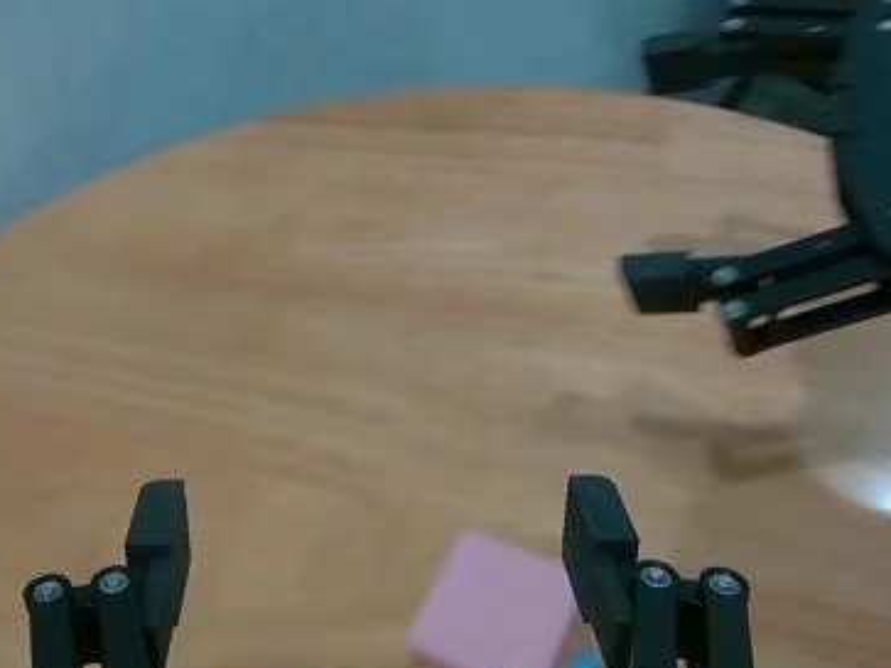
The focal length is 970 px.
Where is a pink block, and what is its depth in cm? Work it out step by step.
Pixel: (499, 615)
Opposite edges: (433, 590), (579, 647)
Size in pixels = sqrt((579 - 433)^2 + (647 - 590)^2) = 157 px
Real size: about 3.3 cm
Distance = focal length * real size / size in pixels = 970 * 3.3 / 157 = 20.4 cm
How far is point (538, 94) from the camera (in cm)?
46.9
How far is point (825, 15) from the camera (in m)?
0.27
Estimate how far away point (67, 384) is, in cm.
40.9
